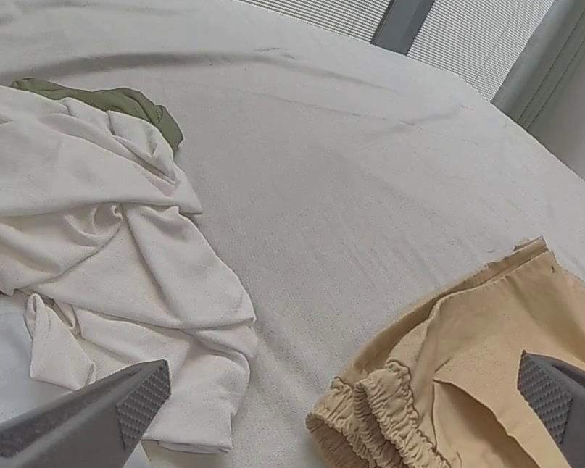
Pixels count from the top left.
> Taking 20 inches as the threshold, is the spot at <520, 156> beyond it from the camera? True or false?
true
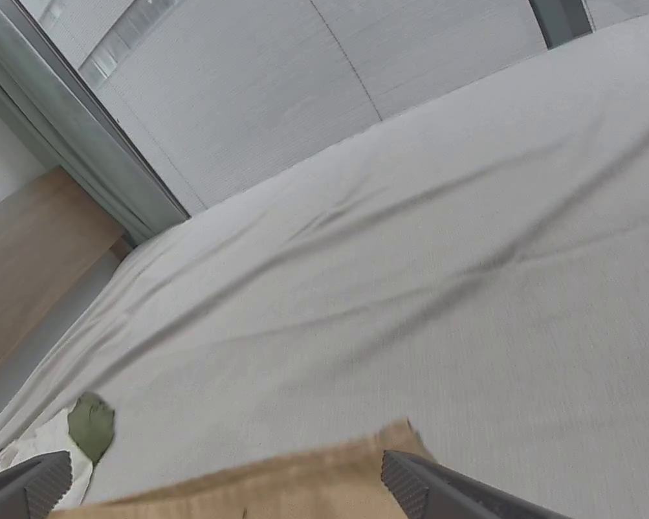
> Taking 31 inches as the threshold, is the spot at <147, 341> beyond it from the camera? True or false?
false
